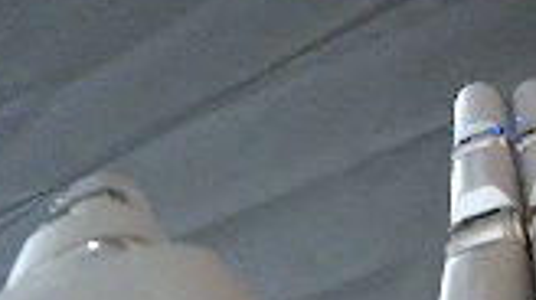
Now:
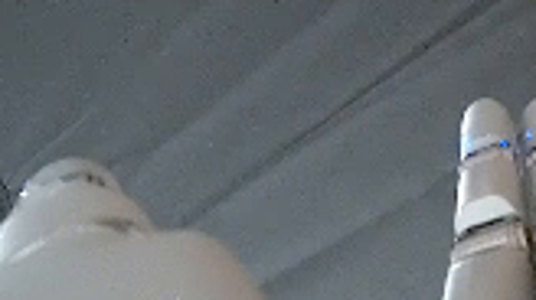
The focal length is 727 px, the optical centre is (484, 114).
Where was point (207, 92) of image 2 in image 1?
[132, 31]
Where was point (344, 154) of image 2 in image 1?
[271, 118]
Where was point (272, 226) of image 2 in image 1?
[187, 182]
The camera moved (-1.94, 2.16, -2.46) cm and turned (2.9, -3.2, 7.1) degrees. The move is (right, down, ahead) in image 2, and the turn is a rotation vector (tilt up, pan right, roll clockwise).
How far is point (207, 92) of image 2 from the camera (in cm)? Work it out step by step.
Same point in image 1: (132, 31)
Lens distortion: small, but non-square pixels can throw off triangulation
Depth by eye ≈ 72.2 cm
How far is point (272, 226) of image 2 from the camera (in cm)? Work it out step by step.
Same point in image 1: (187, 182)
Lens distortion: small, but non-square pixels can throw off triangulation
Depth by eye ≈ 68.9 cm
